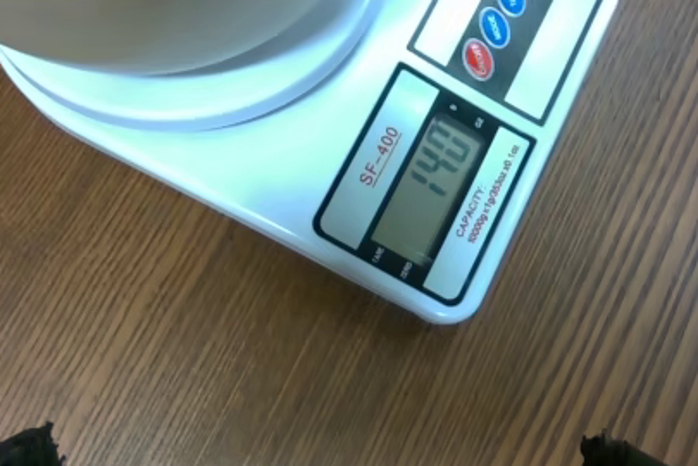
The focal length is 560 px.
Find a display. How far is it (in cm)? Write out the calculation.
Position in the image: (430, 185)
Edge pixels: (398, 253), (462, 125)
Size in pixels = sqrt((462 - 398)^2 + (253 - 125)^2) = 143 px
Real size ≈ 5.1 cm
Distance from the camera = focal length * real size / size in pixels = 560 * 5.1 / 143 = 20.0 cm
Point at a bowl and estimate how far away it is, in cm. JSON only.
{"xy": [162, 23], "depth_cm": 11.8}
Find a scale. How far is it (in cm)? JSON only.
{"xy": [361, 137], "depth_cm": 18.7}
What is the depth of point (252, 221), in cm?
18.3
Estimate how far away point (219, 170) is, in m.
0.183
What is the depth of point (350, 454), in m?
0.190
